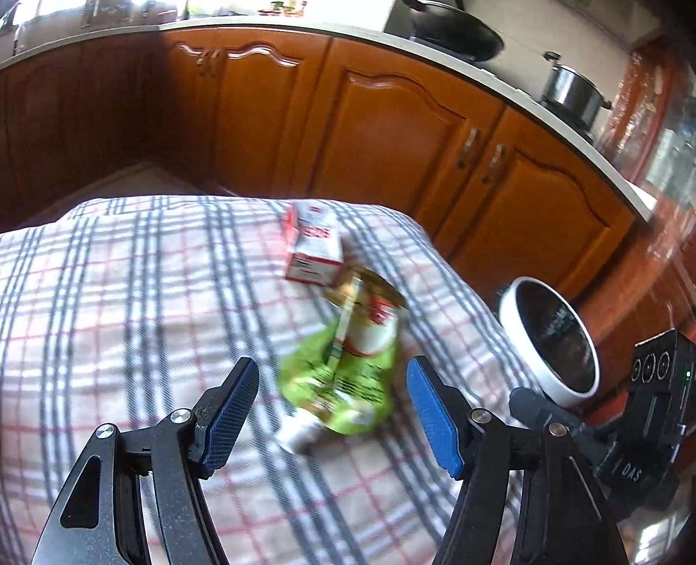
Out of the white-rimmed trash bin near <550, 345> and the plaid tablecloth near <115, 308>, closest to the camera is the plaid tablecloth.
The range from the camera to the surface at <415, 504> is 143 millimetres.
Along the camera's viewing axis, the surface at <346, 135> is 684 millimetres out.
The distance from the camera to the surface at <179, 186> is 1029 millimetres.
The z-distance from the camera to the surface at <326, 286> is 259 millimetres.
Along the optical axis, the surface at <477, 206> is offset behind the surface at <367, 395> by 474 millimetres.
